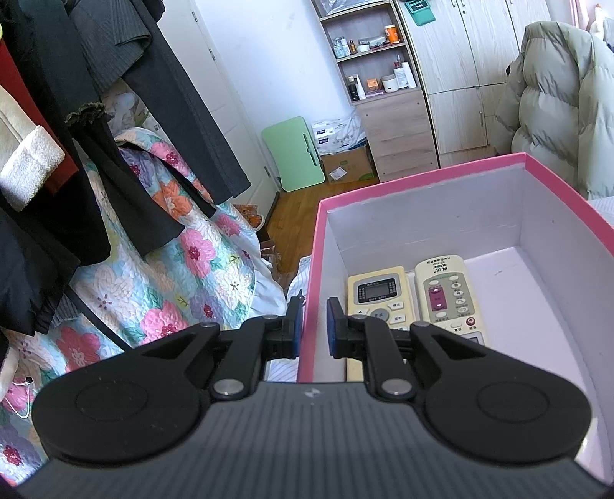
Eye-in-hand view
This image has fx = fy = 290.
Which is closer to where the photo was taken from, the point at (176, 134) or the point at (434, 348)? point at (434, 348)
Which is closer to where the photo was taken from, the point at (440, 76) or the point at (137, 106)? point at (137, 106)
Which is closer to where the photo was taken from, the point at (355, 18) or the point at (461, 30)? point at (461, 30)
How long would a straight line from the point at (176, 134) to the point at (317, 14) be (cm)? Number only. 131
Give an estimate of the distance between the point at (434, 348) and the point at (461, 30). (in cm) Number only. 193
